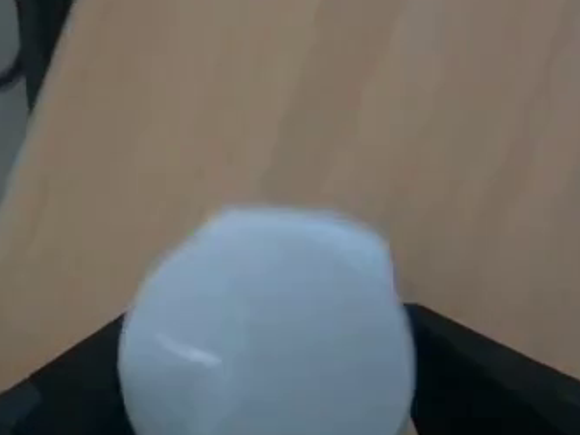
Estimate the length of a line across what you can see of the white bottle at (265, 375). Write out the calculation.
True size ~ 4.1 cm
Opposite edges: (119, 375), (414, 375)
Apparent size = 414 - 119 = 295 px
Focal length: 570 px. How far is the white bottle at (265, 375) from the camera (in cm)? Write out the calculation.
Depth = focal length * true size / apparent size = 570 * 4.1 / 295 = 7.9 cm
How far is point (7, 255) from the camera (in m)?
0.175
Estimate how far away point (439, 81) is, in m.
0.155
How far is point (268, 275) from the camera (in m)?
0.079
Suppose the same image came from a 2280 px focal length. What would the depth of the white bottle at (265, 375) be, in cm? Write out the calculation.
Depth = focal length * true size / apparent size = 2280 * 4.1 / 295 = 31.7 cm
